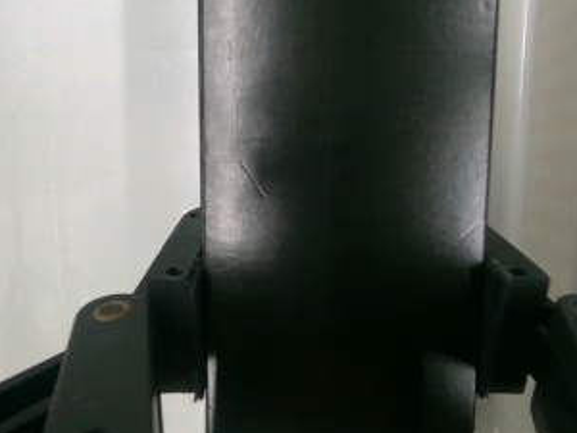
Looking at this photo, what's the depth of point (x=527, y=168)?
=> 12.1 cm.
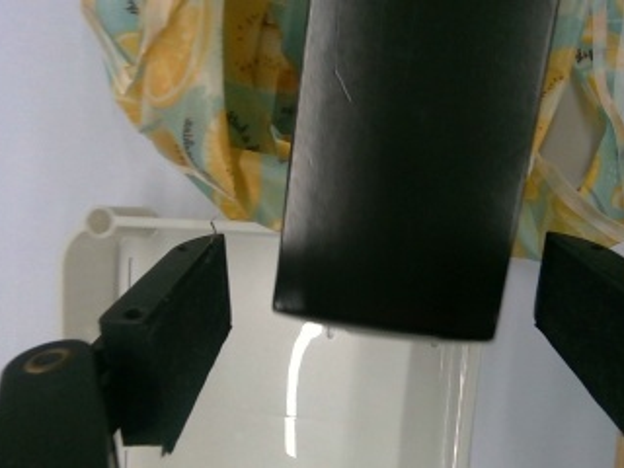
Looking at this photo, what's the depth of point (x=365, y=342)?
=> 22.6 cm.
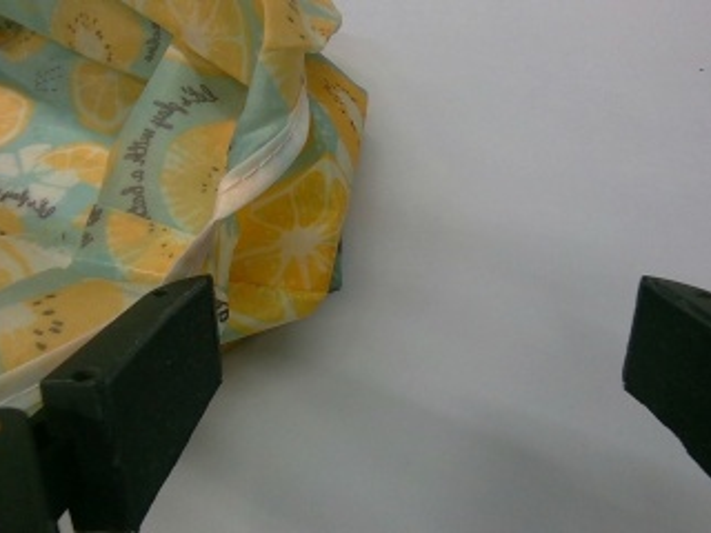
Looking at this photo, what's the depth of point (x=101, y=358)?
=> 6.7 cm.
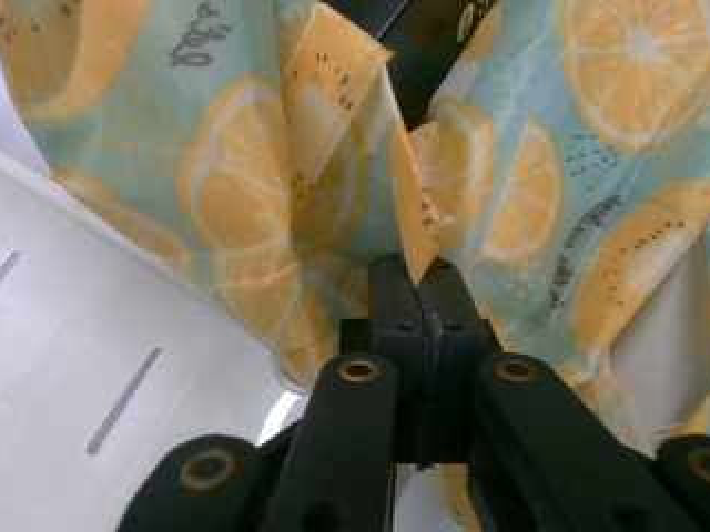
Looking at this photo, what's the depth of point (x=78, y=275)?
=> 15.4 cm.
